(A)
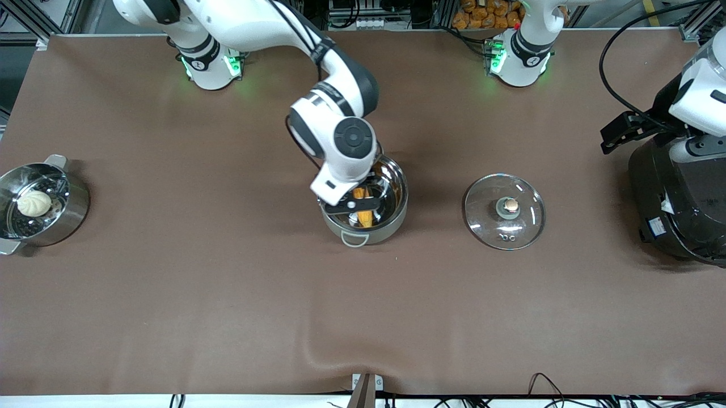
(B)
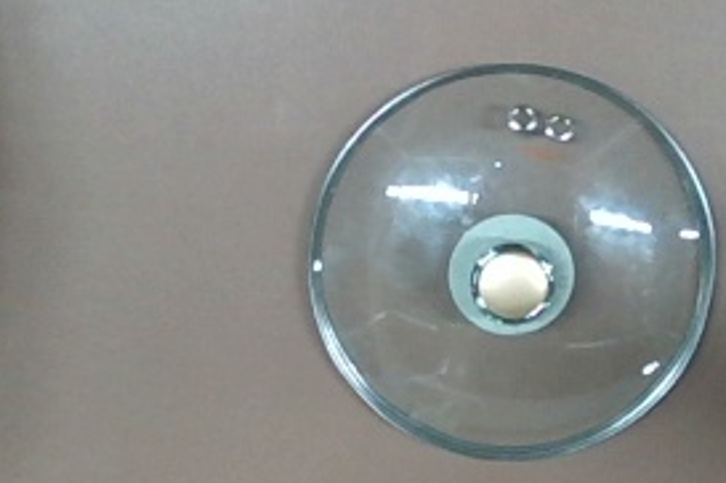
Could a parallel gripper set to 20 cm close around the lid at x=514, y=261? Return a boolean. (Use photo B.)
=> False
